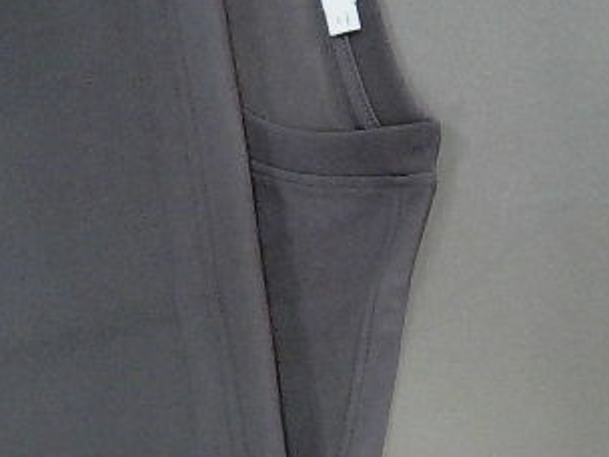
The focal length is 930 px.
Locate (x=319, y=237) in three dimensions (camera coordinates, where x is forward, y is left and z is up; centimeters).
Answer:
(34.5, -0.6, -0.3)

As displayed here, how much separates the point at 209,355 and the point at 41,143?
12.2 centimetres

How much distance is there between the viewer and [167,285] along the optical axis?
1.209 ft

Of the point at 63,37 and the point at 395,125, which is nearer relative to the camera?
the point at 395,125

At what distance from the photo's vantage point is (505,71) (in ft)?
1.068

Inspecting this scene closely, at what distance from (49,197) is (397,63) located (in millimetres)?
159

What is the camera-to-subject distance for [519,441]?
1.017 feet

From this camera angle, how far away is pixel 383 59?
34.2cm

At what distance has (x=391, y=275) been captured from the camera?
1.097 feet

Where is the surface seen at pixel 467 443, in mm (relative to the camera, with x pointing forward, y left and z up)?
(317, -56, -74)

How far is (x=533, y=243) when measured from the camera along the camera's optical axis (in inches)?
12.42

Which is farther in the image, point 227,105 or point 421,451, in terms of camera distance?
point 227,105

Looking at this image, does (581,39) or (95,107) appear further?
(95,107)

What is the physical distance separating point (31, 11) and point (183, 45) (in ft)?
0.267

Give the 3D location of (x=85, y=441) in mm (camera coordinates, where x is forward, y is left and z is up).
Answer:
(378, 87, -85)

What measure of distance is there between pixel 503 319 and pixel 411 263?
0.039 m

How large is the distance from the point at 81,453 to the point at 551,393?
19.0 centimetres

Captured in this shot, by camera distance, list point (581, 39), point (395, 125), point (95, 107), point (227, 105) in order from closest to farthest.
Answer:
1. point (581, 39)
2. point (395, 125)
3. point (227, 105)
4. point (95, 107)

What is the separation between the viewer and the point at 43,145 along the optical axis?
1.316 ft

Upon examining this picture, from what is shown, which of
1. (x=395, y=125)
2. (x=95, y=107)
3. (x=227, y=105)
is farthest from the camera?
(x=95, y=107)

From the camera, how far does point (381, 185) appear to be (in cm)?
33.6

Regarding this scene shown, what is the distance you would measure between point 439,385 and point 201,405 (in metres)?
0.094

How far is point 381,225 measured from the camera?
336mm
